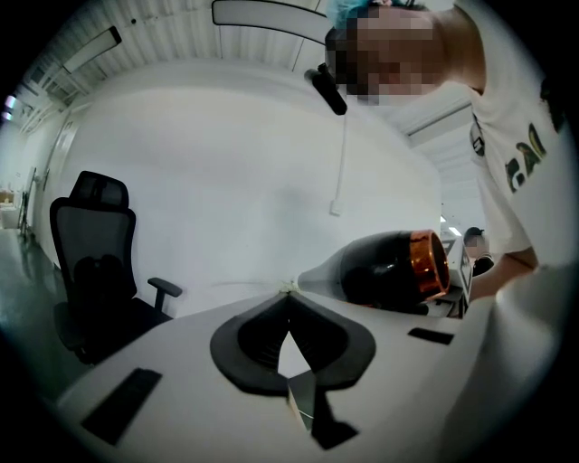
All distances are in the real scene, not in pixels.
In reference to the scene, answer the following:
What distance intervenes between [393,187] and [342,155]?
579mm

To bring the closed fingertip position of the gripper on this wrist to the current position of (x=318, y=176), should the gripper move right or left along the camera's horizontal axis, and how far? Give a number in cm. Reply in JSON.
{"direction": "right", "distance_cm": 19.6}

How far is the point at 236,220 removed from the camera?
0.755 metres

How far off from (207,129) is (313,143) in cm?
70.8

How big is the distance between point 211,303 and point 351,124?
1.659 metres

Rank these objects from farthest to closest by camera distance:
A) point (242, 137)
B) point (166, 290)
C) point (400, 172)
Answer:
1. point (400, 172)
2. point (242, 137)
3. point (166, 290)

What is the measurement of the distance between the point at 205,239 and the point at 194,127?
738mm

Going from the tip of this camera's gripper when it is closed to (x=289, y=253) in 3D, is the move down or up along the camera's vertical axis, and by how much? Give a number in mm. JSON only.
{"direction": "down", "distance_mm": 93}

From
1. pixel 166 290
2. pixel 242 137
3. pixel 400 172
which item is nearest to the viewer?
pixel 166 290

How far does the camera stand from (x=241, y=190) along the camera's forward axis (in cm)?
75.6

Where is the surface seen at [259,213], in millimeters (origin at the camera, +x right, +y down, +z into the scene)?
(-167, -92, 782)

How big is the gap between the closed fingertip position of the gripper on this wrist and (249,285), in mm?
748

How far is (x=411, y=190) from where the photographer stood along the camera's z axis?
108.5cm

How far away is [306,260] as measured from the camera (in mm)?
840

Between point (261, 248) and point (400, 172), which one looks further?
point (400, 172)

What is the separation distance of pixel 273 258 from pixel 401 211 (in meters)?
1.208

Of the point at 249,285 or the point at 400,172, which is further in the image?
the point at 400,172

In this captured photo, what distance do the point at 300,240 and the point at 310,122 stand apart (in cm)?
84.4

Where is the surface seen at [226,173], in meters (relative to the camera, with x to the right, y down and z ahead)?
(-0.361, -0.334, 0.733)

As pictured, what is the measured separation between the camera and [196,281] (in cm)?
69.4

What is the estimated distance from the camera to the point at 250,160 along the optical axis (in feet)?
2.489

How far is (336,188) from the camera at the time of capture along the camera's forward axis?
883 millimetres

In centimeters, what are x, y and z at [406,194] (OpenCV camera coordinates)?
(115.9, -33.9, 106.4)

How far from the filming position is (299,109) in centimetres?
80.3

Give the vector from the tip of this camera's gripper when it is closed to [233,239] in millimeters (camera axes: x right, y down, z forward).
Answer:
(-317, 2, 641)

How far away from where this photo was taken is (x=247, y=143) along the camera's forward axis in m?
0.749
